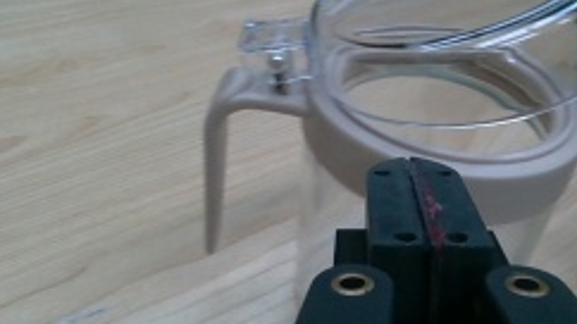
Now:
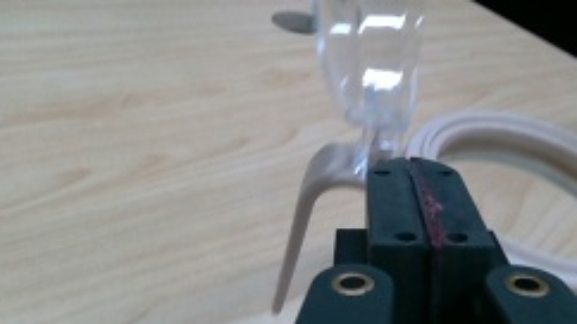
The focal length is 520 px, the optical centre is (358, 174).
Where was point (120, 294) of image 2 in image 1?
[58, 252]
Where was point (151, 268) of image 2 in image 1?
[90, 224]
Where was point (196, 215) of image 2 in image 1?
[137, 170]
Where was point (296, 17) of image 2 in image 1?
out of view
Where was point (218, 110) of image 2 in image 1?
[159, 66]
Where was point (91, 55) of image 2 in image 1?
[24, 24]
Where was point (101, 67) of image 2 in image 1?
[34, 35]
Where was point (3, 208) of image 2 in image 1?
out of view
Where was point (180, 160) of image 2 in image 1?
[119, 119]
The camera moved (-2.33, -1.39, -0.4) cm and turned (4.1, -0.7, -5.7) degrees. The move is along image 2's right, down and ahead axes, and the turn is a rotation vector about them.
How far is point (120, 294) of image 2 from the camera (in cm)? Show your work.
Match in image 1: (58, 252)
Lens distortion: small
Corrected for the turn = (58, 252) rotated by (-4.1, 0.7, 5.7) degrees = (55, 260)
Disparity in x = 55 - 120 = -65 px
Pixels from centre = 55 - 358 = -303 px
Depth = (focal length * move right - pixels from centre * move ahead) / disparity = (520 * (-2.33) - (-303) * (-0.4)) / (-65) = (-1211.6 - 121.2) / (-65) = -1332.8 / (-65) = 20.5 cm
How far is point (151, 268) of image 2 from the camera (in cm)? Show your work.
Match in image 1: (90, 224)
Lens distortion: small
Corrected for the turn = (90, 224) rotated by (-4.1, 0.7, 5.7) degrees = (90, 235)
Disparity in x = 90 - 151 = -61 px
Pixels from centre = 90 - 358 = -268 px
Depth = (focal length * move right - pixels from centre * move ahead) / disparity = (520 * (-2.33) - (-268) * (-0.4)) / (-61) = (-1211.6 - 107.2) / (-61) = -1318.8 / (-61) = 21.6 cm
